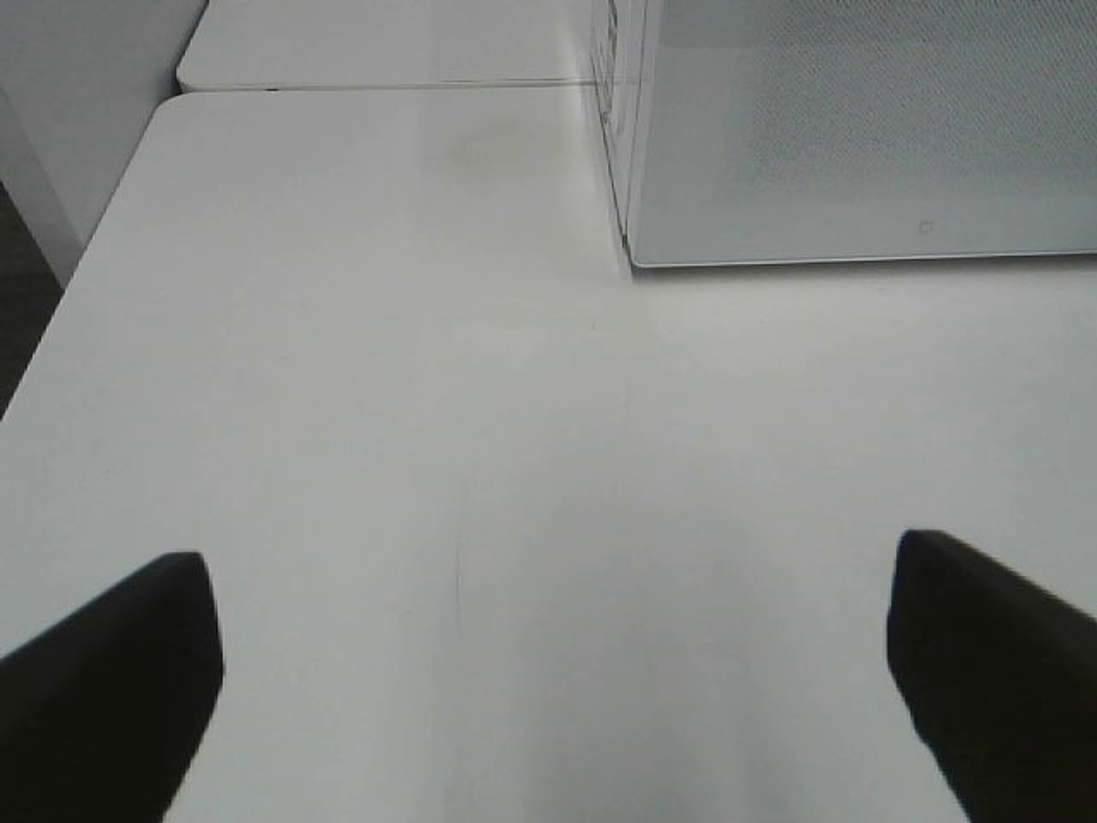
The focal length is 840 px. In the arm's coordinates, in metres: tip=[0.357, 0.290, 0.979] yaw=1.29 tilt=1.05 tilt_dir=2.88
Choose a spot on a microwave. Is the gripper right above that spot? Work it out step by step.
Microwave: pixel (779, 129)
Going straight down, the gripper lands: below the picture
Error right in the picture ≈ 0.125 m
Error up in the picture ≈ 0.344 m
Picture right, in the arm's axes = (cos(yaw), sin(yaw)) = (cos(1.29), sin(1.29)) = (0.277, 0.961)
Picture up, in the arm's axes = (-sin(yaw), cos(yaw)) = (-0.961, 0.277)
Move = error right · picture right + error up · picture up = 0.125 · (0.277, 0.961) + 0.344 · (-0.961, 0.277) = (-0.296, 0.215) m
New position = tip + move = (0.357, 0.290) + (-0.296, 0.215) = (0.061, 0.505) m
Distance to move = √((-0.296)² + 0.215²) = 0.366 m
Lined up (within 0.02 m)? 0.366 ≥ 0.02, so no
